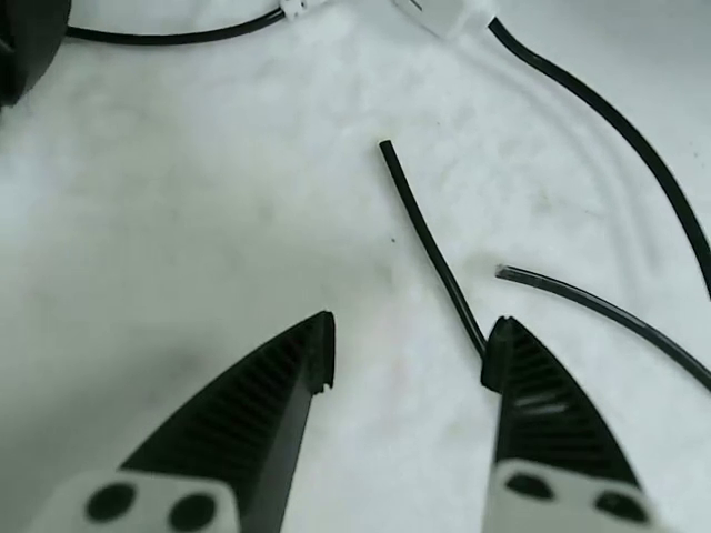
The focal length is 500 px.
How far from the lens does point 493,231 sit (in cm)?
18.6

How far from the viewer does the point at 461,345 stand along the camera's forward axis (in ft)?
0.568

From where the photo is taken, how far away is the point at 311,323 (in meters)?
0.128

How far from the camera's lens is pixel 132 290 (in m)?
0.158

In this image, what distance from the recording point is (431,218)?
182mm

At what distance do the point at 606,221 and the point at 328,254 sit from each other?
0.110 meters

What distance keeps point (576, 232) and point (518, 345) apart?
9.2cm

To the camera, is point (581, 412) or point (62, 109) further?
point (62, 109)

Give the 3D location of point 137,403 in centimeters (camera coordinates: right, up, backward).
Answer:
(-6.3, -4.3, -15.1)

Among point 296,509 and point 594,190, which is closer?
point 296,509

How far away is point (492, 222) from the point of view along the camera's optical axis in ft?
0.612

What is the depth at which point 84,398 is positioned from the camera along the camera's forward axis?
14.9 cm

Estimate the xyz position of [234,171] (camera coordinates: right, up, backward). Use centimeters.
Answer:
(-3.9, 3.0, -17.3)

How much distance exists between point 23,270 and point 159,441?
0.099m

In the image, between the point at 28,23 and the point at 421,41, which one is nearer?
the point at 28,23

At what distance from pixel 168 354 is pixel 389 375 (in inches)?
2.77

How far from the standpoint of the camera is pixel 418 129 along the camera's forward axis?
19.0cm

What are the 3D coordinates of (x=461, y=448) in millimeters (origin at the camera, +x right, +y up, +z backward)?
(37, -62, -165)

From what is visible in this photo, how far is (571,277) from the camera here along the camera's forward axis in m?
0.187

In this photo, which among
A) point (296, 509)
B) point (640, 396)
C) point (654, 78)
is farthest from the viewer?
point (654, 78)

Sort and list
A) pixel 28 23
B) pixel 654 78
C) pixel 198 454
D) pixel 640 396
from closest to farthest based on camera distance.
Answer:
pixel 198 454
pixel 28 23
pixel 640 396
pixel 654 78

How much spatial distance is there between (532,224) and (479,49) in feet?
0.245

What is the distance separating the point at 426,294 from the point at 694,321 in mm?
107
